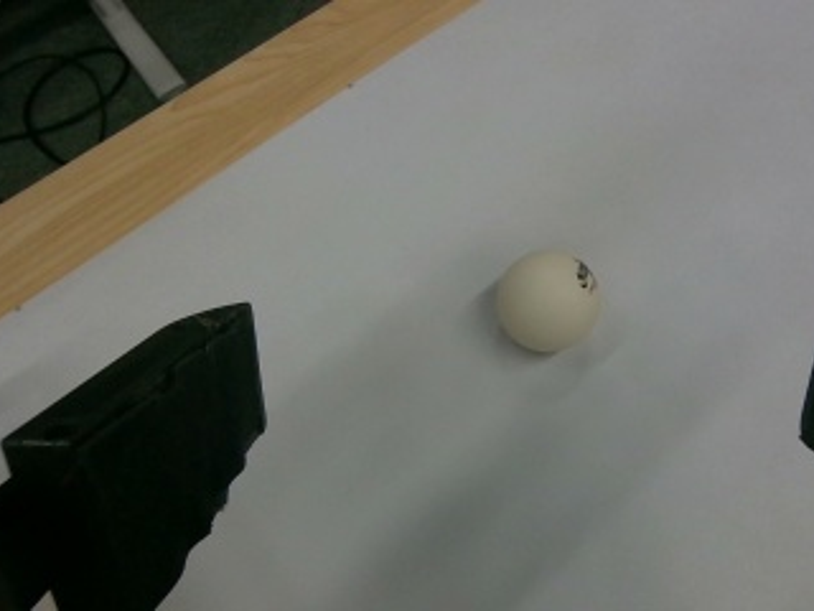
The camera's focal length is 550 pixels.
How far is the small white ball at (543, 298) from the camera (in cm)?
20.4
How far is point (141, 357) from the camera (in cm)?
7.3
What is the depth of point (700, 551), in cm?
19.3
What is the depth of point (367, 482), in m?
0.213
